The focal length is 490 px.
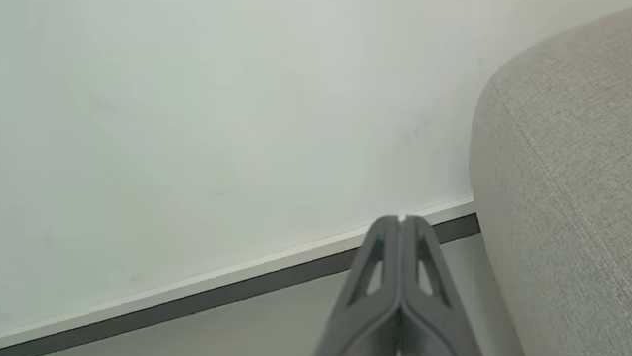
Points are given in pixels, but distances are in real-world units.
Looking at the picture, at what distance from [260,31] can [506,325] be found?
48.1 centimetres

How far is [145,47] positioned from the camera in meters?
0.628

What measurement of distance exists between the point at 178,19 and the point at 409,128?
0.310 m

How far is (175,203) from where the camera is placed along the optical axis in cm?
74.9

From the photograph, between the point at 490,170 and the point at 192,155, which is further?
the point at 192,155

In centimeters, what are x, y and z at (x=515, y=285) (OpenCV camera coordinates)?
(14.9, 8.1, 34.4)

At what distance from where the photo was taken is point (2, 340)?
35.71 inches

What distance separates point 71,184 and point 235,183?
223mm

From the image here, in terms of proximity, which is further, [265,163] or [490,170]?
[265,163]

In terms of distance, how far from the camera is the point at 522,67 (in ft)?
1.408

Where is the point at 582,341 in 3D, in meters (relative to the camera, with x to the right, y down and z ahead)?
(0.145, 0.090, 0.241)

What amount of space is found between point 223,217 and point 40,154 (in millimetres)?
248

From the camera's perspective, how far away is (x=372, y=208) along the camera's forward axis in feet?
2.422

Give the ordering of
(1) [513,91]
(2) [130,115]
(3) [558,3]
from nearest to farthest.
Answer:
1. (1) [513,91]
2. (3) [558,3]
3. (2) [130,115]

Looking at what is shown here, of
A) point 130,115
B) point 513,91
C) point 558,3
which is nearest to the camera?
point 513,91

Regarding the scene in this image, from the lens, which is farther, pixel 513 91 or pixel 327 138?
pixel 327 138

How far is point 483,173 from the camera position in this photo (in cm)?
43.4

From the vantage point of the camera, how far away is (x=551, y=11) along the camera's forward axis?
564mm

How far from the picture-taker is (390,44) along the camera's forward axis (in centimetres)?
60.3

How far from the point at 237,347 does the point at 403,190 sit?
348mm

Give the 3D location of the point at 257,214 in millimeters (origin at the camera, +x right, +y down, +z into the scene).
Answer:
(-86, 56, 755)

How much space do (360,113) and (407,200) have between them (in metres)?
0.161

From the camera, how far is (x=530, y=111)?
0.372 metres
